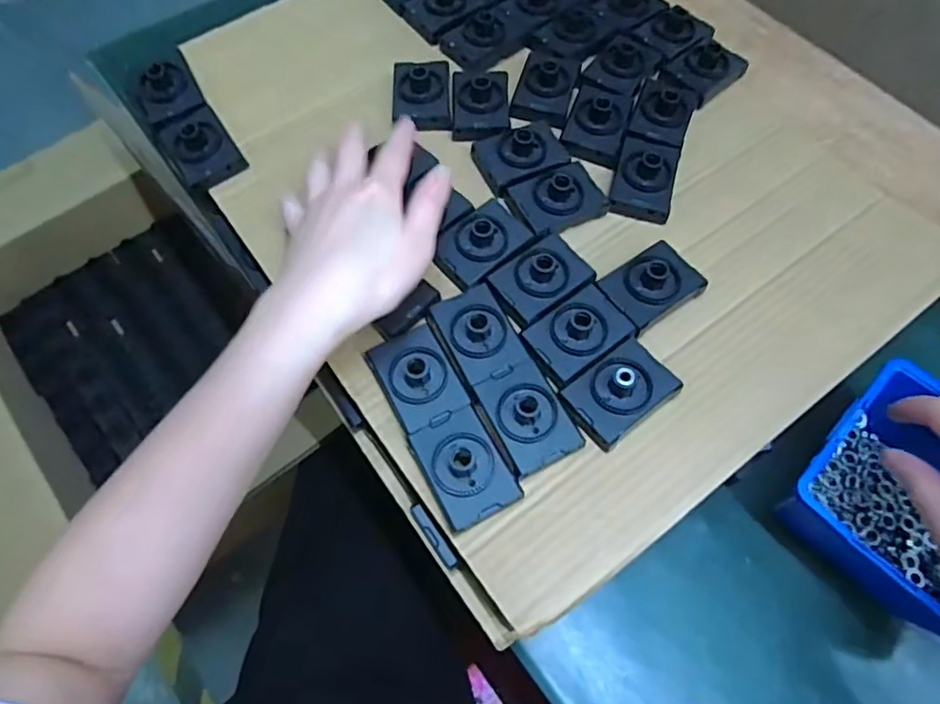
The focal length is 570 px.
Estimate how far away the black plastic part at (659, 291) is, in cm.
35.8
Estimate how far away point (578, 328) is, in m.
0.33
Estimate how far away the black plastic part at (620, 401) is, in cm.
32.3
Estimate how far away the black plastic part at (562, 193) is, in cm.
38.4
